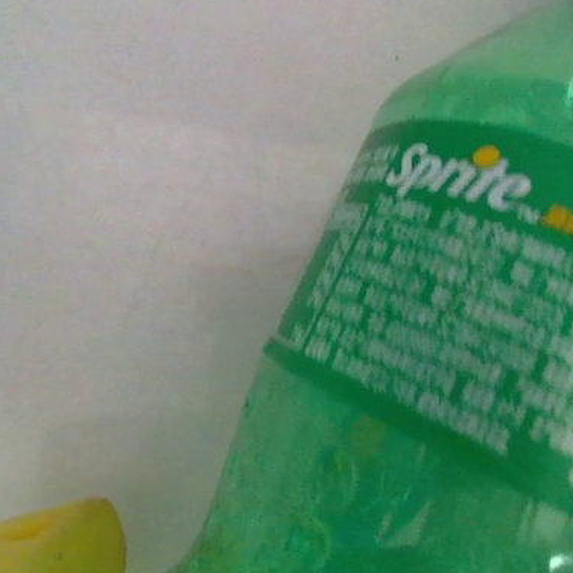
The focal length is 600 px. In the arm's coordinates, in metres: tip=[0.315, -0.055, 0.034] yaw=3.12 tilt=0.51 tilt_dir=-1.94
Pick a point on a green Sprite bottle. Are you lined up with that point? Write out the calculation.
Green Sprite bottle: pixel (525, 398)
Spot straight below the gripper: (383, 528)
Error right in the image: about 0.008 m
Error up in the image: about 0.025 m
Image right, in the arm's axes = (cos(yaw), sin(yaw)) = (cos(3.12), sin(3.12)) = (-1.000, 0.022)
Image up, in the arm's axes = (-sin(yaw), cos(yaw)) = (-0.022, -1.000)
Move = error right * image right + error up * image up = 0.008 * (-1.000, 0.022) + 0.025 * (-0.022, -1.000) = (-0.009, -0.025) m
New position = tip + move = (0.315, -0.055) + (-0.009, -0.025) = (0.306, -0.080) m
Distance to move = sqrt((-0.009)^2 + (-0.025)^2) = 0.027 m
Lined up (within 0.02 m)? 0.027 >= 0.02, so no
